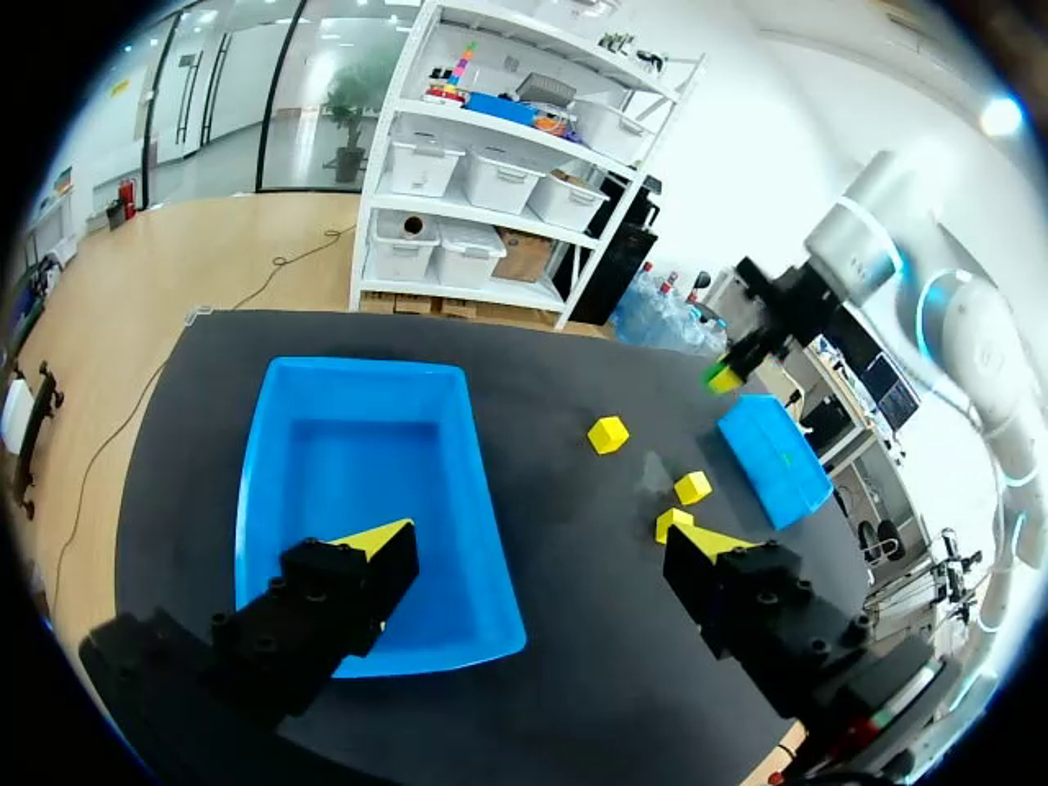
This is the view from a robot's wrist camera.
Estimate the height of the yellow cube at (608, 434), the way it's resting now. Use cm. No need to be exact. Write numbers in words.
Three centimetres.
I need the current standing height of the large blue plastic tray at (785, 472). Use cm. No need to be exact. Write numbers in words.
Seven centimetres.
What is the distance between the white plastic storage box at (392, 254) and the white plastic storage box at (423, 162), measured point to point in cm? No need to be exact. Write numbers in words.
Forty-two centimetres.
